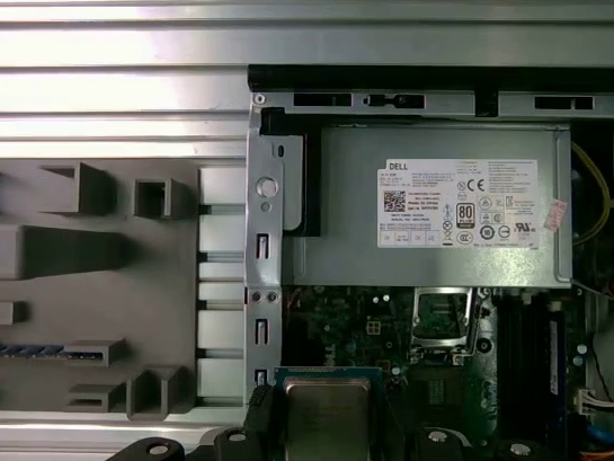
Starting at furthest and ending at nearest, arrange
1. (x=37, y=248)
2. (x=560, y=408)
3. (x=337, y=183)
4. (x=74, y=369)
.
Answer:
(x=74, y=369)
(x=560, y=408)
(x=37, y=248)
(x=337, y=183)

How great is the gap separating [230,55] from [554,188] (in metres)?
0.279

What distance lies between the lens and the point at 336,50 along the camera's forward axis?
0.378 meters

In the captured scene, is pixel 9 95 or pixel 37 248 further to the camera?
pixel 9 95

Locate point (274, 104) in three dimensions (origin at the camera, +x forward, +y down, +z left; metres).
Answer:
(0.206, -0.059, 0.015)

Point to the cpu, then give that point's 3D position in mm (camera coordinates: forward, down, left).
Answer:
(326,424), at (150, 66, -6)

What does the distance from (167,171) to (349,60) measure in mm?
180

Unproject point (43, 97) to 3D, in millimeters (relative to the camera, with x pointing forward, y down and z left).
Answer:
(379, -115, 228)

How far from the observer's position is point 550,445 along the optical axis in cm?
33.5

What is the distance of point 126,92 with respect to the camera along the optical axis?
378 mm

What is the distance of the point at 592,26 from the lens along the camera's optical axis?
14.81 inches

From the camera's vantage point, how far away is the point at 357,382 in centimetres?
15.1

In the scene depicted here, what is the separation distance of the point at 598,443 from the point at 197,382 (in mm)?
305

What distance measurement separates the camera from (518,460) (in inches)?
3.97

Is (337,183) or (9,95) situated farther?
(9,95)

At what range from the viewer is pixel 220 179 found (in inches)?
14.72

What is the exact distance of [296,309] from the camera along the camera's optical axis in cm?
35.4

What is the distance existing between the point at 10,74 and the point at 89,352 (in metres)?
0.249
